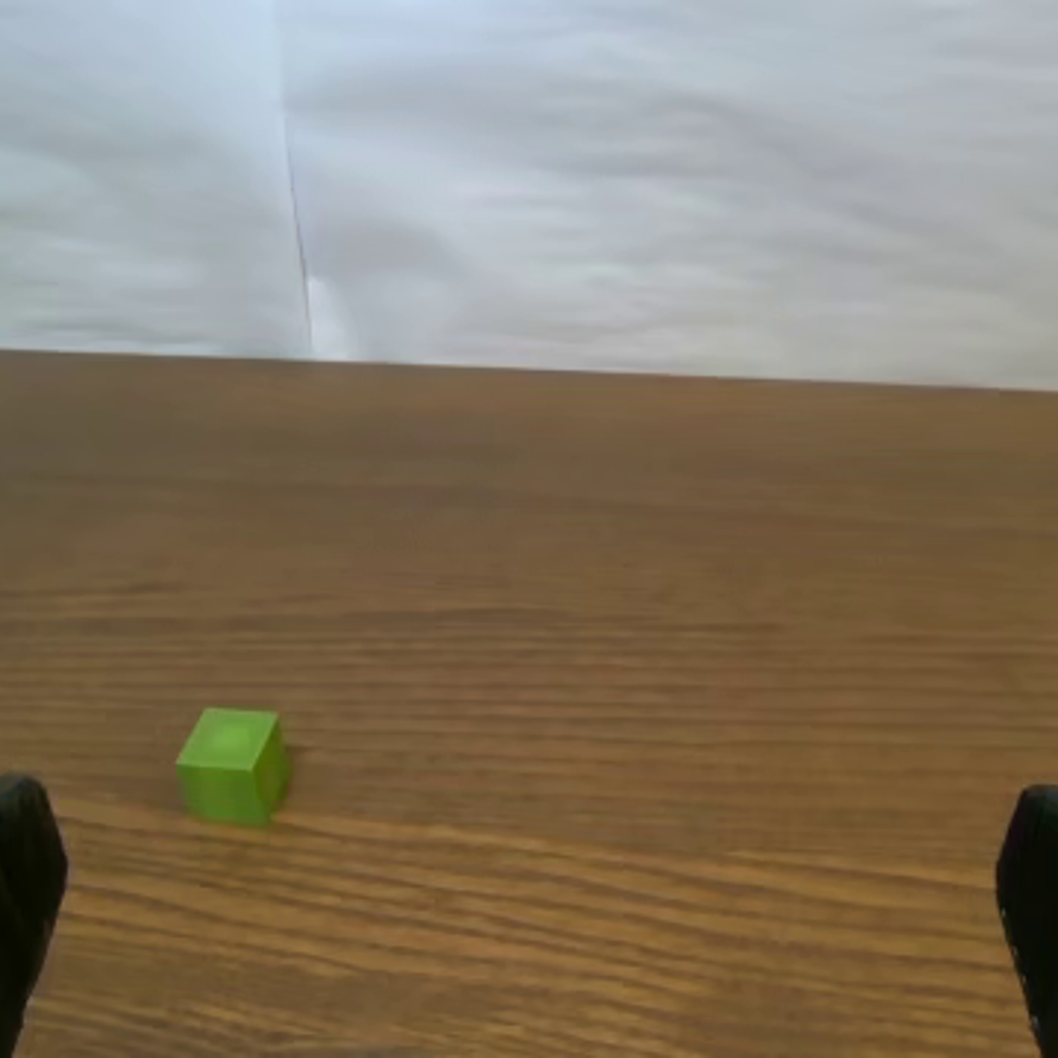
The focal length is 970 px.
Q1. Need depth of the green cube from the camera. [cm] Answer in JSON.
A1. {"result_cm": 30.4}

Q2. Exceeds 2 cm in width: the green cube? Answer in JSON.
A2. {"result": true}

